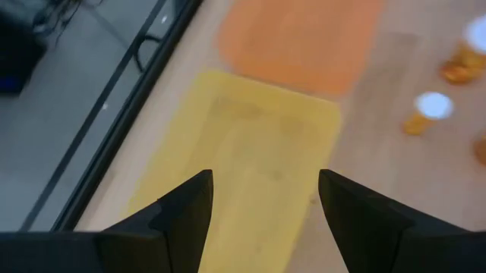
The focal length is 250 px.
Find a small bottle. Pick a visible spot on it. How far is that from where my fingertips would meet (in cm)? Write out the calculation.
Where the fingertips would meet: pixel (267, 181), depth ≈ 11.0 cm
Small bottle: pixel (434, 105), depth ≈ 23.3 cm
Forward = object depth − fingertip depth = 23.3 − 11.0 = 12.3 cm
Right of the fingertips ≈ 17.2 cm
Down from the fingertips ≈ -5.1 cm
Distance = √(forward² + right² + down²) = √(12.3² + 17.2² + (-5.1)²) = 21.8 cm
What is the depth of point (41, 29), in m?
1.935
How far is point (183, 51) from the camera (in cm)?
41.7
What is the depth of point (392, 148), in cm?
28.8
